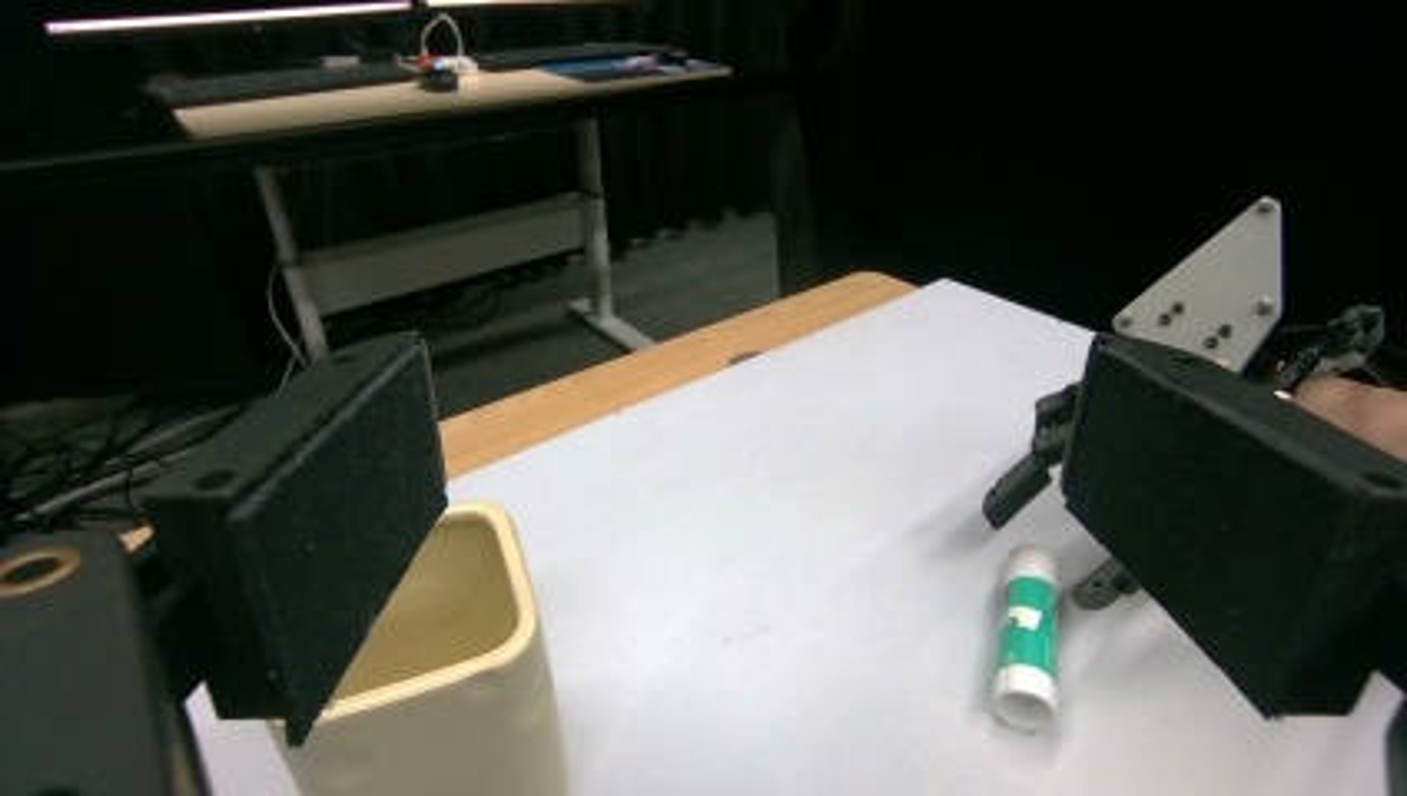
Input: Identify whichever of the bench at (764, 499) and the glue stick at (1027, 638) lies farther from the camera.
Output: The bench.
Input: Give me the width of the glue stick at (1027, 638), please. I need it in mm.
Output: 24 mm.
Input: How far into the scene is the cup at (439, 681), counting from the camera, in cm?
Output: 20.4 cm.
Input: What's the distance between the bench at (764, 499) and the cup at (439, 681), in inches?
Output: 10.3 in.
